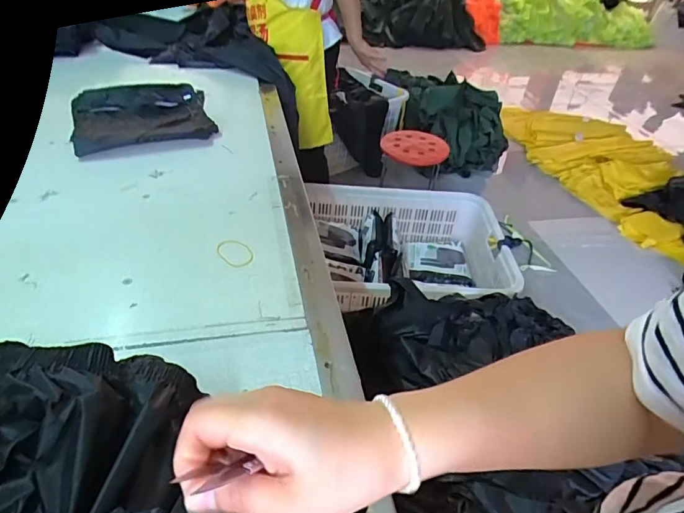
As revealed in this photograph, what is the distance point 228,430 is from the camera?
0.227m

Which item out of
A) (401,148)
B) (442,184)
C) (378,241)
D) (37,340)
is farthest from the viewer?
(442,184)

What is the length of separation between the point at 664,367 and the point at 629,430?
2.08 inches

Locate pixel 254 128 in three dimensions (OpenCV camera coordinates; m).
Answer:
(-0.217, -0.317, 1.129)

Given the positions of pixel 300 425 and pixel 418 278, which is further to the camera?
pixel 418 278

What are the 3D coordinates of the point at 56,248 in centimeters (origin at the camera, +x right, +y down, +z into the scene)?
(-44.5, -1.2, 71.0)

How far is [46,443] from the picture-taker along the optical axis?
32.2 cm

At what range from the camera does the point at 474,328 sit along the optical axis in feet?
3.960

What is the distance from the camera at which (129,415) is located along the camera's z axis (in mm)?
384

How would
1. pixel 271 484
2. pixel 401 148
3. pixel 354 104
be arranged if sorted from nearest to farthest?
pixel 271 484 → pixel 401 148 → pixel 354 104

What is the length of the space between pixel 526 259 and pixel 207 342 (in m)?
1.747

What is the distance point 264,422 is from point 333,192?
61.21 inches

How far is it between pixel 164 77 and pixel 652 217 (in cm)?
242.7

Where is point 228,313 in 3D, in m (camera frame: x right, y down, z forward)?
(-0.157, 0.080, 0.631)

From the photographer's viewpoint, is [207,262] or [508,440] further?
[207,262]

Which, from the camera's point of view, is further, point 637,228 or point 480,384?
point 637,228

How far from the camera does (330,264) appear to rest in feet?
5.136

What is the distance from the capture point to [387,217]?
68.96 inches

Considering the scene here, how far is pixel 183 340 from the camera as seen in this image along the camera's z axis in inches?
23.40

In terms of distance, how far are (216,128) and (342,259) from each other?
0.701 metres

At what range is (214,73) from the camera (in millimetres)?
1378

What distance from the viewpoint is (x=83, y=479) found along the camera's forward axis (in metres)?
0.323

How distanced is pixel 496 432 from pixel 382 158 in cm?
219.6
